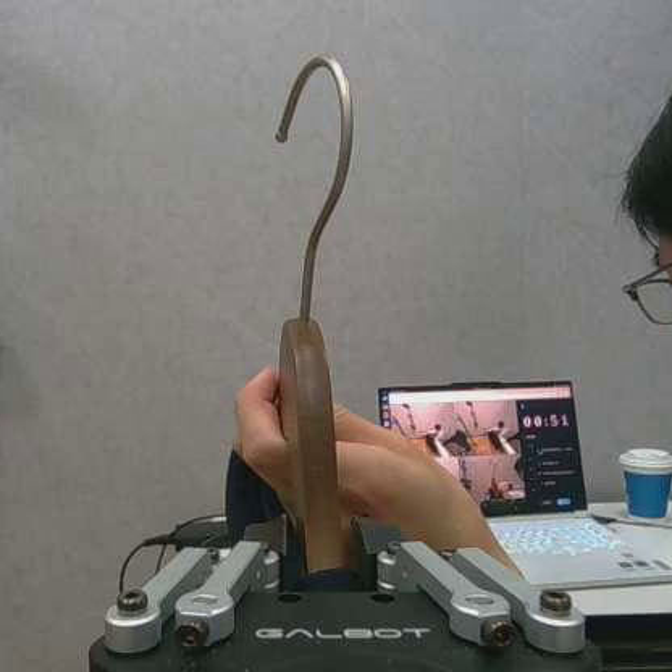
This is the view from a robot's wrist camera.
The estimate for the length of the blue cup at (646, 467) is 0.12 m.
